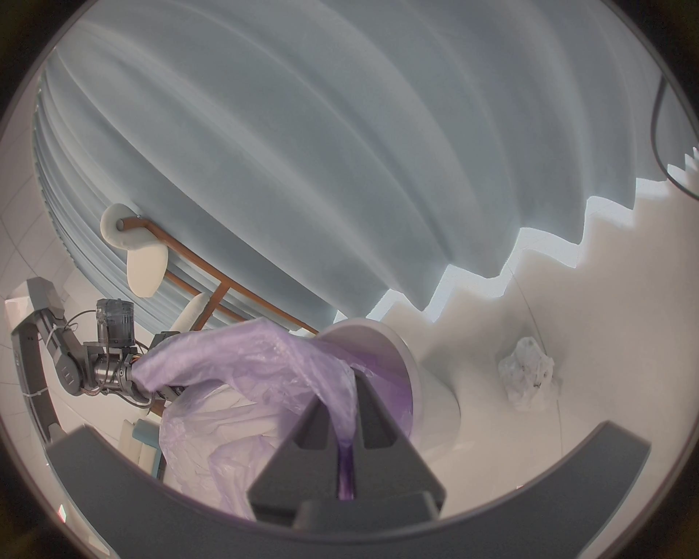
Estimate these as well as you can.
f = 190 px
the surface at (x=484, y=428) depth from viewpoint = 22.1 cm
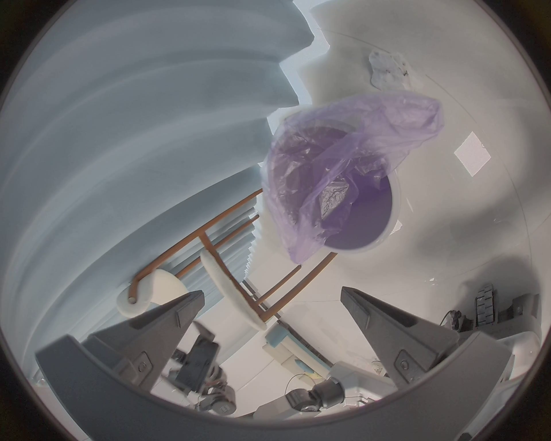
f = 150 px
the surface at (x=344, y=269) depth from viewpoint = 62.4 cm
